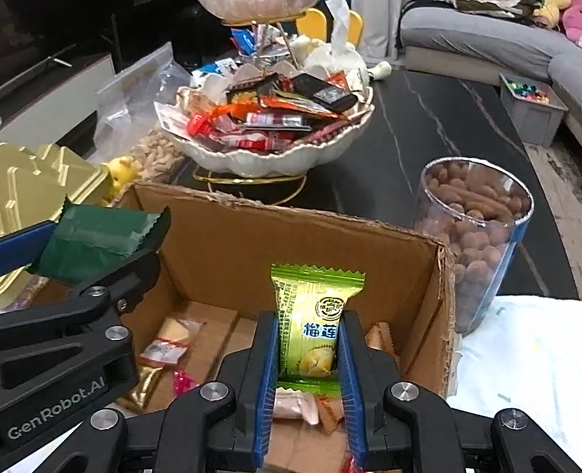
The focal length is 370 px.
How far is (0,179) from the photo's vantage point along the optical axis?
270 mm

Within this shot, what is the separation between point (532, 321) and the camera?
30.9cm

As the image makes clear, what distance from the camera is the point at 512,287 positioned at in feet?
1.155

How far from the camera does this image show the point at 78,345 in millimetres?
90

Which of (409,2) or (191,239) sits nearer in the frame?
(191,239)

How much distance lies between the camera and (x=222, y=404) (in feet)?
0.238

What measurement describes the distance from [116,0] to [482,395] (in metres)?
1.780

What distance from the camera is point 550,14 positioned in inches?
56.98

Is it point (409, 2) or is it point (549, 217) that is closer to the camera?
point (549, 217)

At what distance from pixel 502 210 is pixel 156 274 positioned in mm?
263

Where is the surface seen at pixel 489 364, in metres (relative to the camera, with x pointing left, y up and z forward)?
(-0.180, -0.119, 0.286)

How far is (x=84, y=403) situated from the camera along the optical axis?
0.277ft

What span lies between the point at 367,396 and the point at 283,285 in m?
0.053

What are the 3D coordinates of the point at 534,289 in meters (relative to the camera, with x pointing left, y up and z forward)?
(-0.274, -0.063, 0.347)

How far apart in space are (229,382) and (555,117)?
65.10 inches

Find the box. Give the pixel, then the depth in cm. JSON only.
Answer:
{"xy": [303, 241], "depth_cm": 23.9}

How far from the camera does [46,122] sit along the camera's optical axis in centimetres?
113.1

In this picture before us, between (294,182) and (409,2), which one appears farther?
(409,2)
